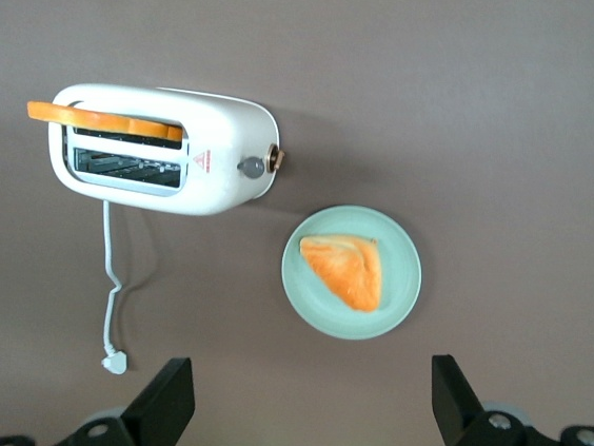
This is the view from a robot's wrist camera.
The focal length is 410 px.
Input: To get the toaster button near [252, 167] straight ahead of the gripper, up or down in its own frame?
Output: up
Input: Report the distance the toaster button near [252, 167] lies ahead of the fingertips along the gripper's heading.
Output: about 289 mm
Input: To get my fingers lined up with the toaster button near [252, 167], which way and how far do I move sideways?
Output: left 87 mm
